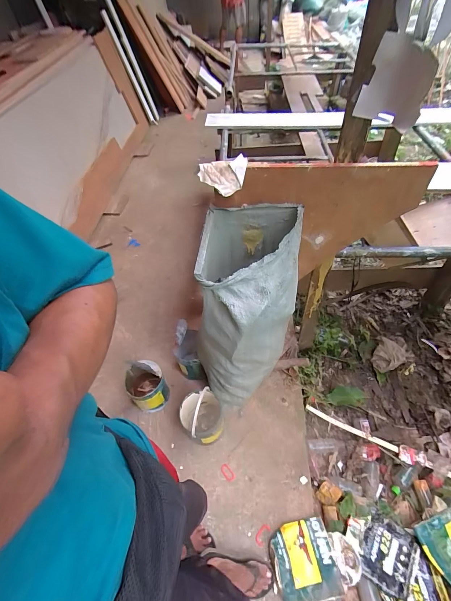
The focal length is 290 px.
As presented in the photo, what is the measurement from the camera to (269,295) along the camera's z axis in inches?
33.89

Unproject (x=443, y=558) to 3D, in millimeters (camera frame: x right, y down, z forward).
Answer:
(806, 955, 1062)

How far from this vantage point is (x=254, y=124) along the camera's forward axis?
1.884 meters

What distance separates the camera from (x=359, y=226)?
0.911 meters

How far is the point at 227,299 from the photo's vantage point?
0.852 metres

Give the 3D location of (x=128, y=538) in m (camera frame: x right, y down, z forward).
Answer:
(-0.103, 0.252, 0.304)

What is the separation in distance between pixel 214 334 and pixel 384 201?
65.2 cm

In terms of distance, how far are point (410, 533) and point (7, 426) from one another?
1.545 m

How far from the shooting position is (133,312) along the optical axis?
166.9 cm

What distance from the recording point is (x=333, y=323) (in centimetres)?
153.3

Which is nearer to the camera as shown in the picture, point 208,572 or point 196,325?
point 208,572

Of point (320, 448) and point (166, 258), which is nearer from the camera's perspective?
point (320, 448)

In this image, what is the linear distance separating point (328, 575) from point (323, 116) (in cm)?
223.4

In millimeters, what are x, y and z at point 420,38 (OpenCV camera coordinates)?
(352, -474, 520)

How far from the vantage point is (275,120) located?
1839 mm

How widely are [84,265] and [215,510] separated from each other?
115.3cm

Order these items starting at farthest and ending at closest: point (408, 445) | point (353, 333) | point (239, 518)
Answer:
point (353, 333), point (408, 445), point (239, 518)

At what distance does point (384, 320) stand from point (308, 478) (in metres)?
0.992

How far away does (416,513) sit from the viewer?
114.0cm

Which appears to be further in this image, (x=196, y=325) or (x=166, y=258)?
(x=166, y=258)

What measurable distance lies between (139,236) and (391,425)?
1860mm

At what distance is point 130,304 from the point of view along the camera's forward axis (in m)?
1.704

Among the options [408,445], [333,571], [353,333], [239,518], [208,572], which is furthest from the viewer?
[353,333]
